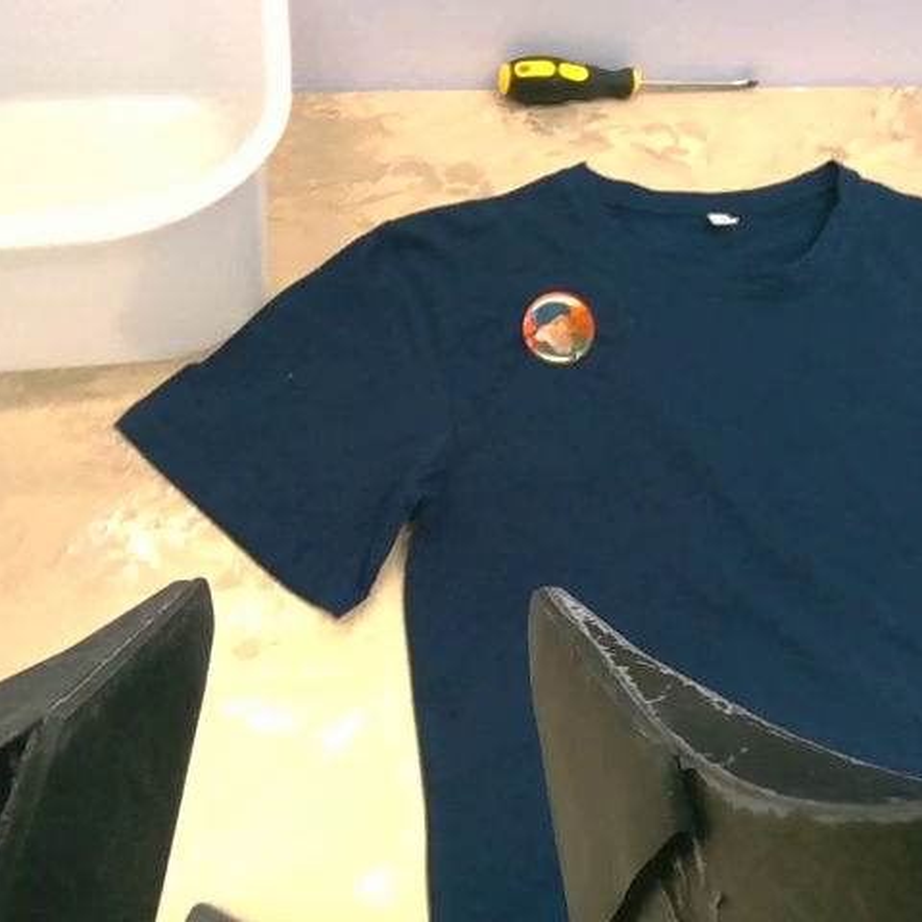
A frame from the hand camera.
1. Estimate how far from the lens the clothing at (x=855, y=465) is.
The camera is 47.8 centimeters from the clothing at (x=855, y=465).
2. Quick one: lateral offset from the jaws to the clothing at (x=855, y=465)?
I'd say 26.5 centimeters to the right.
